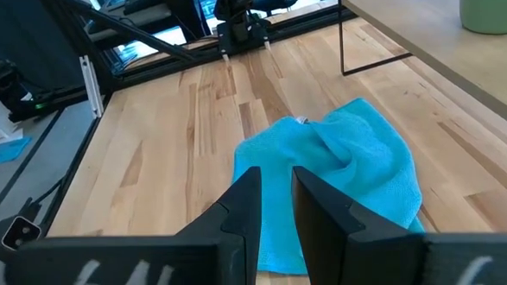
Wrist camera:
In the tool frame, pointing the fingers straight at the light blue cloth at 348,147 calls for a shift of 10.0 centimetres to the right and 7.8 centimetres down.
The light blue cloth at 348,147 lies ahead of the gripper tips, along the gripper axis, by 20.2 centimetres.
